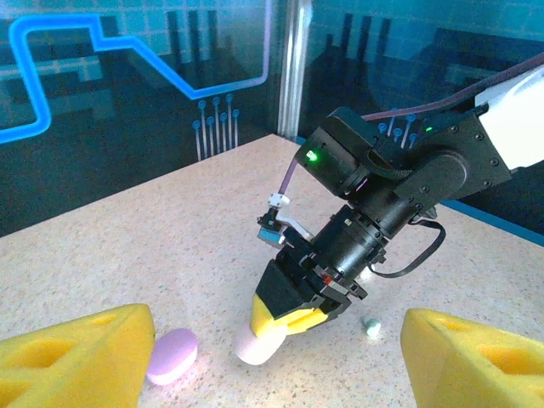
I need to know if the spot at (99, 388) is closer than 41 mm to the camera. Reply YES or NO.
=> NO
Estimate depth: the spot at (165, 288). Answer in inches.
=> It's about 17.3 in away.
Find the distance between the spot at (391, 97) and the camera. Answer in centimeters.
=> About 68.9 cm from the camera.
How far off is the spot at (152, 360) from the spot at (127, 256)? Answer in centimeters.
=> About 19.5 cm apart.
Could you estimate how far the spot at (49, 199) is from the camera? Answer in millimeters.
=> Estimated at 536 mm.
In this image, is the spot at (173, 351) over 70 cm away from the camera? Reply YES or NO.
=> NO
